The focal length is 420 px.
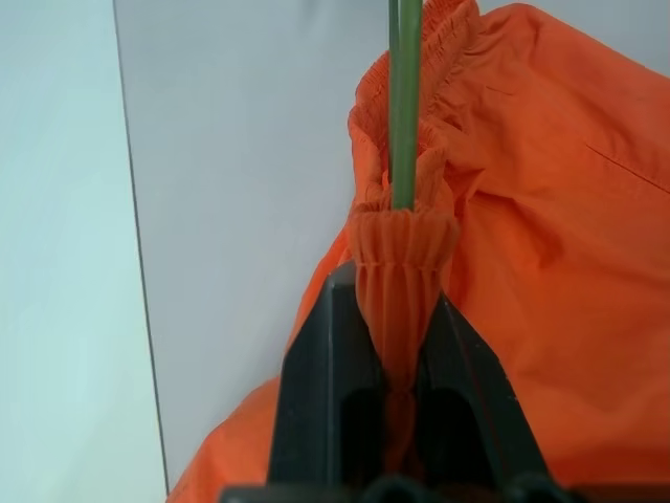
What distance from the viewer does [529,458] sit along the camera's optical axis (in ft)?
0.18

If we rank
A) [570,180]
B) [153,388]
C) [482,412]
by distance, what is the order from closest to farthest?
[482,412], [570,180], [153,388]

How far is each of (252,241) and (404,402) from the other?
8.90 inches

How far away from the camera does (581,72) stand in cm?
19.1

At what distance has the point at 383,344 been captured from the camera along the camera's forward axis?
2.51 inches

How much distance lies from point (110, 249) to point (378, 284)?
12.08 inches

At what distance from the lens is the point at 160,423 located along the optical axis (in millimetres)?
274

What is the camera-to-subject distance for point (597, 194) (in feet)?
0.58

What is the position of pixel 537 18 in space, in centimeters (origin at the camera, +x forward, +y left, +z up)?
(19.5, -9.7, 11.2)

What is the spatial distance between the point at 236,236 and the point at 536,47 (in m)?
0.21

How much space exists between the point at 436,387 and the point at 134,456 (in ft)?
0.91

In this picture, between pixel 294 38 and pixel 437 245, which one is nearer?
pixel 437 245

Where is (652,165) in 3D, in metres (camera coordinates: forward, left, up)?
(0.178, -0.138, 0.038)

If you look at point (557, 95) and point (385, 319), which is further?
point (557, 95)

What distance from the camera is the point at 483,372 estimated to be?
6.2 cm

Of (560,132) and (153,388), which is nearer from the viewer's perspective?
(560,132)

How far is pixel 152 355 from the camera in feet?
0.93

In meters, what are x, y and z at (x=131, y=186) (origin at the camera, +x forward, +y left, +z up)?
(0.324, 0.160, 0.053)

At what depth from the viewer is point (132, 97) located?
13.70 inches

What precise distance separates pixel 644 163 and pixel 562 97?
4.5 cm

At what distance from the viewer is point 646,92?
18.6cm

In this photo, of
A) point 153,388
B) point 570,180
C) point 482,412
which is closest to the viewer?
point 482,412

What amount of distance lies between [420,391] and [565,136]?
0.17m
